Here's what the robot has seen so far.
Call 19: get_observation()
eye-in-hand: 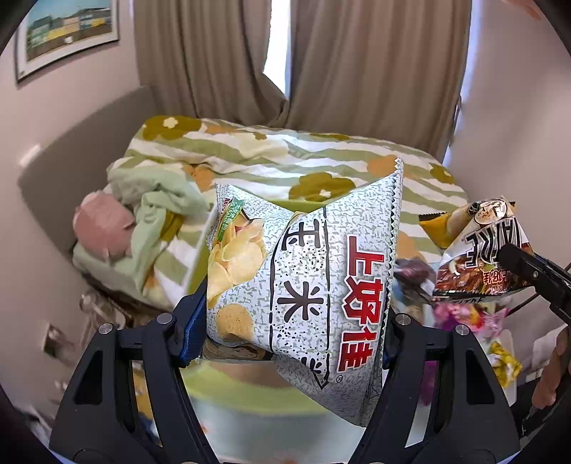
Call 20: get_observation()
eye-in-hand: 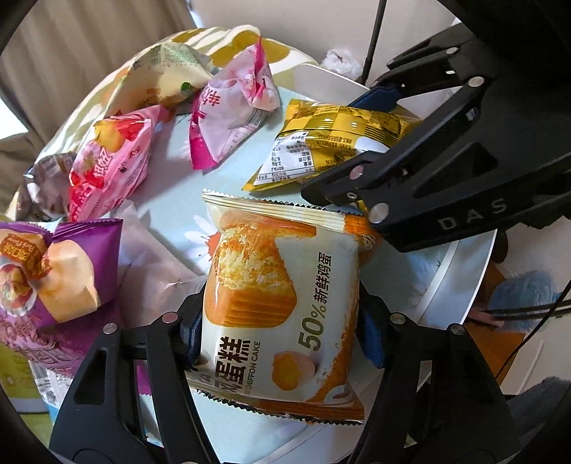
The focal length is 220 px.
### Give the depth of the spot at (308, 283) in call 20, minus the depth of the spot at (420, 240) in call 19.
-624 mm

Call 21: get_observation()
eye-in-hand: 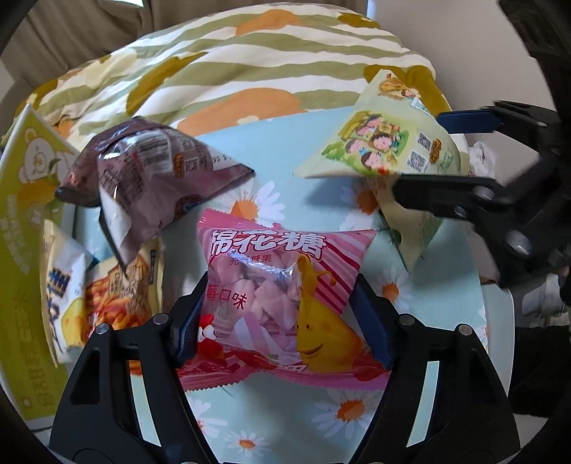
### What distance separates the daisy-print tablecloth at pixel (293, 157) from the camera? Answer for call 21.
177 mm

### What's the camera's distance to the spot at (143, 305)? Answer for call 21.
113 mm

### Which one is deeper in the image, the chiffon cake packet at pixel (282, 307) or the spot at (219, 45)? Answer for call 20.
The spot at (219, 45)

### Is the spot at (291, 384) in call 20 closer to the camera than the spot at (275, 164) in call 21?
Yes

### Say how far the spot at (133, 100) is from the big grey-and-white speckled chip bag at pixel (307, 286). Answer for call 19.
1495 mm

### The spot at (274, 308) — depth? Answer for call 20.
70 mm

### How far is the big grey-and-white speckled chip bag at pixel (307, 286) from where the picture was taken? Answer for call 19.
68 mm

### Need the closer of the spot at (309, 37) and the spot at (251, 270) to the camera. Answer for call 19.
The spot at (251, 270)

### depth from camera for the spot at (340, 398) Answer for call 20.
61 mm

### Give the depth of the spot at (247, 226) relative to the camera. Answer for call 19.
82 mm

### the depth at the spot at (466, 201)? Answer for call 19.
835 mm

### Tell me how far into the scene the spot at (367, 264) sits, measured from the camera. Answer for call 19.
72 mm

